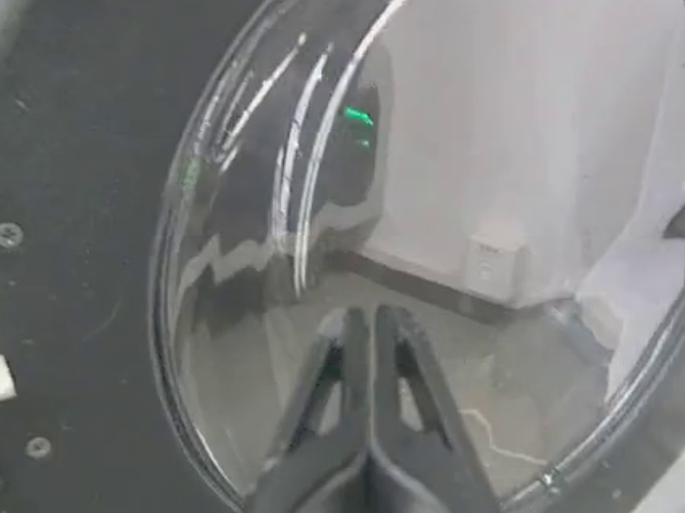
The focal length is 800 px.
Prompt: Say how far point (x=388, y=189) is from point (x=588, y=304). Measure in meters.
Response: Roughly 0.111 m.

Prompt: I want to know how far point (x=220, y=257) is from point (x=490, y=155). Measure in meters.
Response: Roughly 0.104 m.

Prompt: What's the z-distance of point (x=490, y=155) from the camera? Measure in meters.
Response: Roughly 0.288 m.

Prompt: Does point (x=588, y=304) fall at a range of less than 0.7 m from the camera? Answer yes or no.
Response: Yes.

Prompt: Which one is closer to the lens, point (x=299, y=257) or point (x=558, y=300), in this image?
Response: Point (x=299, y=257).

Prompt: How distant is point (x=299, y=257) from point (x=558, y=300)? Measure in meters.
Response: Roughly 0.116 m.

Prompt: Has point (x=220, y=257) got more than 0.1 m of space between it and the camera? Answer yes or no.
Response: Yes.

